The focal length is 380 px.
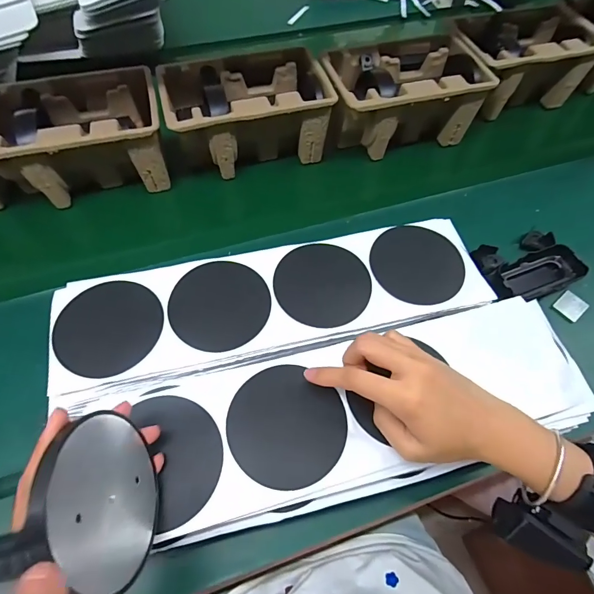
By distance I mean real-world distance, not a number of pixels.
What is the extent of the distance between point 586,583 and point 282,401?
697mm

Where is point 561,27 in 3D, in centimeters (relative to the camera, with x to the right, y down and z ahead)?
(45.1, -45.8, 64.6)

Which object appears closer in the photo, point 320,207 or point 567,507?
point 567,507

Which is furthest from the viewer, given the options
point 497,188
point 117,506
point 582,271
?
point 497,188

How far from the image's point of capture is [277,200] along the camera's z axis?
0.634m

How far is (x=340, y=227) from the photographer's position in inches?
20.57

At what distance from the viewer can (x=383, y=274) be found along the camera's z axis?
1.257ft

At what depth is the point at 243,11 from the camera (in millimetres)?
754

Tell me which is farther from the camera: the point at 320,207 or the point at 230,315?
the point at 320,207

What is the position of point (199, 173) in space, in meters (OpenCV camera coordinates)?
(-0.155, -0.195, 0.601)

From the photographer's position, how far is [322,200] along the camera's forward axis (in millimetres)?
635

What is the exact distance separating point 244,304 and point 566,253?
0.414 metres

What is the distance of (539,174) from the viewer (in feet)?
1.871

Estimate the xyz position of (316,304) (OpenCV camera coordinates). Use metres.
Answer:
(0.019, 0.007, 0.365)

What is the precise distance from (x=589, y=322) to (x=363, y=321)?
0.300m

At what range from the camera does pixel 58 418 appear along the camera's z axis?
0.217 m

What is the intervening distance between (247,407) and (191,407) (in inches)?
1.74

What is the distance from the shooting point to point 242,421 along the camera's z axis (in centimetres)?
30.5

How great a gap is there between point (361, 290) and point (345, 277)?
2.1cm

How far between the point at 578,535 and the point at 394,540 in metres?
0.225

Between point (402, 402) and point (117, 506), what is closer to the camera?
point (402, 402)

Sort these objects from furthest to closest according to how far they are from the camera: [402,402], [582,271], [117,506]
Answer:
1. [582,271]
2. [117,506]
3. [402,402]

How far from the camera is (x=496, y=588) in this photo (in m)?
0.887
